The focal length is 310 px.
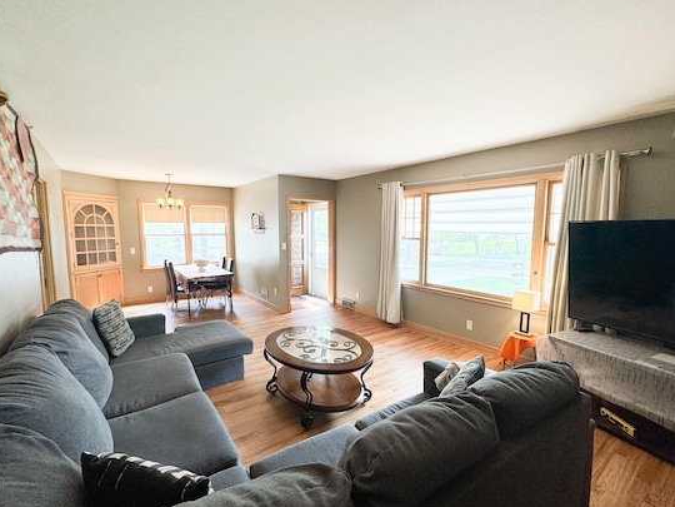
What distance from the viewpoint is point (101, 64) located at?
6.14 feet

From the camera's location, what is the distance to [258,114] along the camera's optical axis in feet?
8.46

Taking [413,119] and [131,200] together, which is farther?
[131,200]

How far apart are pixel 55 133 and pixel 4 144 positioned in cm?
134

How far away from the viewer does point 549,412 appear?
1.11 meters

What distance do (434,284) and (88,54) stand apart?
3.97m

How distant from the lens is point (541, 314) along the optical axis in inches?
121

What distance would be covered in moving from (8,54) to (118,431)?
6.76ft

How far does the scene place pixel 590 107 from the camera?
2.23 m

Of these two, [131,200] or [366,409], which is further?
[131,200]

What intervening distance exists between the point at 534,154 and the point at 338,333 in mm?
2693

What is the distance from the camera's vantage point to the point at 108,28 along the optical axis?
1537 mm

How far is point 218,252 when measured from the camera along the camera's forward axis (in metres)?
7.13

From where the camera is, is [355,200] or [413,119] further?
[355,200]

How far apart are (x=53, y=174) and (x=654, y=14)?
18.8ft

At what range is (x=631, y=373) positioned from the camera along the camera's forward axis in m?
1.96

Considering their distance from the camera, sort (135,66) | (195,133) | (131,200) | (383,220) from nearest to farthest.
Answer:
(135,66) → (195,133) → (383,220) → (131,200)

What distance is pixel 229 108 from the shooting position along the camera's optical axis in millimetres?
2463

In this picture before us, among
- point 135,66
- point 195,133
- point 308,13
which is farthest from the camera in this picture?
point 195,133

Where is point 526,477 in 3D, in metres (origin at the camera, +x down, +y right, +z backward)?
(0.76, 0.65, -1.00)

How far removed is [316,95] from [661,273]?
8.90ft

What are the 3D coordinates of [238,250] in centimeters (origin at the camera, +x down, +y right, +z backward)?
(-4, -217, -705)

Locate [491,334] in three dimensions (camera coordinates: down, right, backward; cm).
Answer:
(96, 182, -352)
